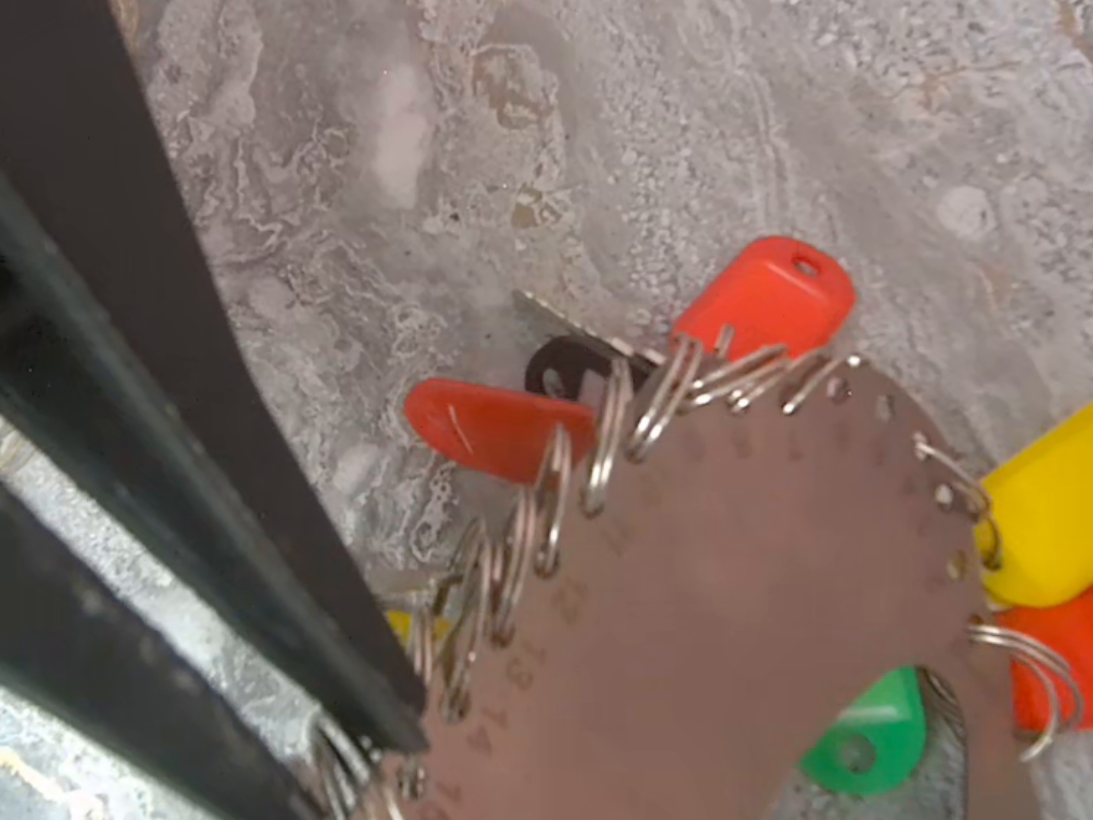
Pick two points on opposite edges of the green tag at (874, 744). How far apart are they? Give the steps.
Physical size ≈ 2.1 cm
Edge pixels: (834, 791), (920, 694)
Size in the image = √((920 − 834)² + (791 − 694)²) = 130 px
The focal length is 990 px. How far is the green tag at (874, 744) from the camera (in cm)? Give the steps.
Depth = focal length × physical size / size in the image = 990 × 2.1 / 130 = 16.0 cm
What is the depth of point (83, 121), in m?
0.076
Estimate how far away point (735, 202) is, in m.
0.201
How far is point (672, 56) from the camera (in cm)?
21.2
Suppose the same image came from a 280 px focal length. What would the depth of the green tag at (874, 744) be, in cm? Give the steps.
Depth = focal length × physical size / size in the image = 280 × 2.1 / 130 = 4.5 cm
